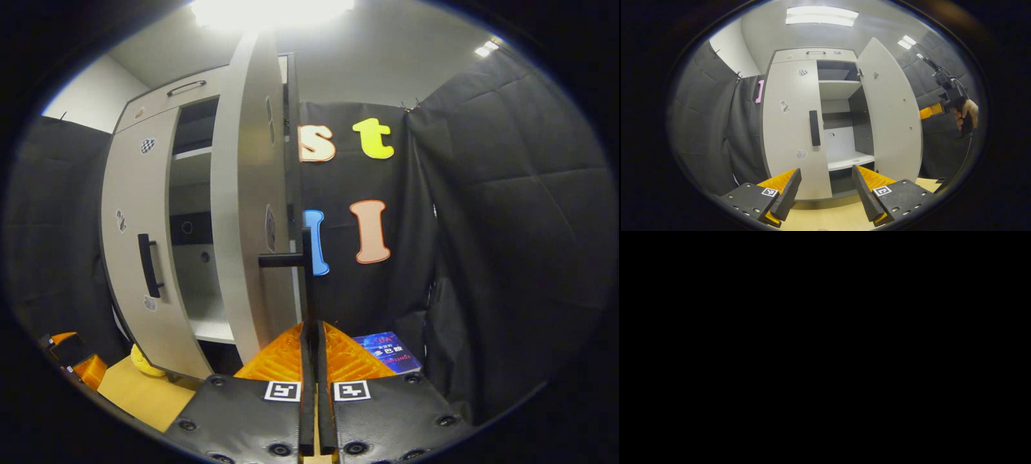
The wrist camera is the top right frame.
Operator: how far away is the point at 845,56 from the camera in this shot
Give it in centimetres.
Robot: The range from the camera to the point at 845,56 is 52.2 centimetres.
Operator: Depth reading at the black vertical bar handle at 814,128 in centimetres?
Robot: By my estimate, the black vertical bar handle at 814,128 is 36.5 centimetres from the camera.
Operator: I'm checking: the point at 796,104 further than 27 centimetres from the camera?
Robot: yes
